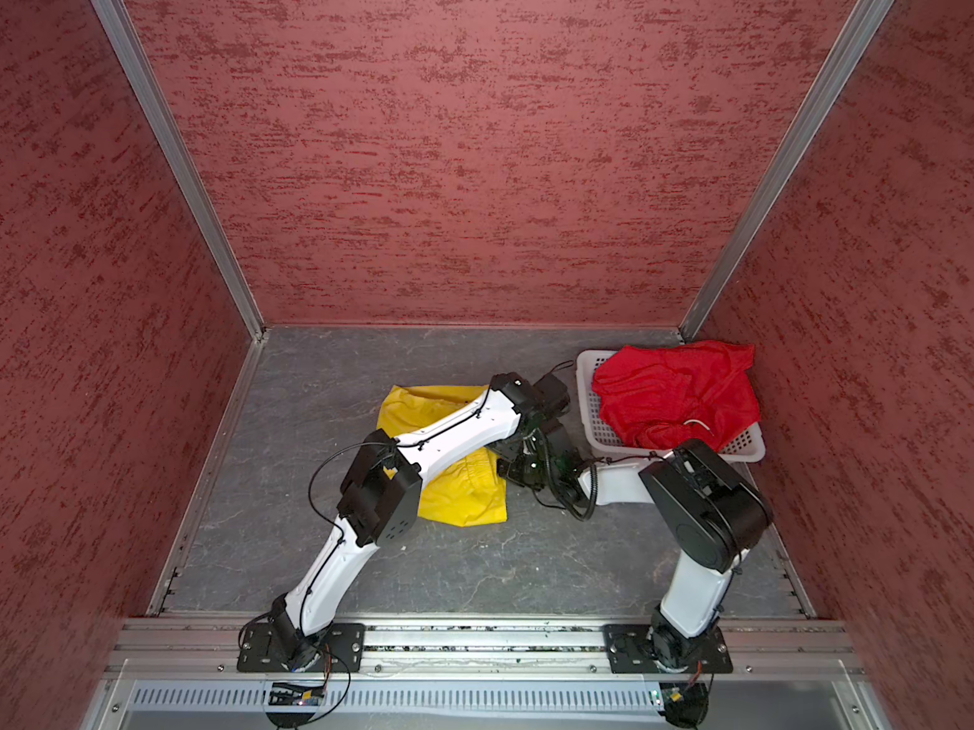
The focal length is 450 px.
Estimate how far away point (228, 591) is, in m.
0.810
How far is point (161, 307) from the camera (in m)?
0.869
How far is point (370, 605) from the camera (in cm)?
79.8
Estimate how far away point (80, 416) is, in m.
0.680
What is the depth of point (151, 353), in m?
0.838
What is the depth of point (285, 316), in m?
1.257
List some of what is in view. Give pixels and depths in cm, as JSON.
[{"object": "white perforated cable duct", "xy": [147, 699], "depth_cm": 70.9}, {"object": "aluminium frame rail", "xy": [140, 648], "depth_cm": 76.1}]
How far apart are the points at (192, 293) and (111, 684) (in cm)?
71.6
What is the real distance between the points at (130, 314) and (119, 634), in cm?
54.2
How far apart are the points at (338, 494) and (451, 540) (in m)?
0.251
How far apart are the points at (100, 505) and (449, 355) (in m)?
0.764
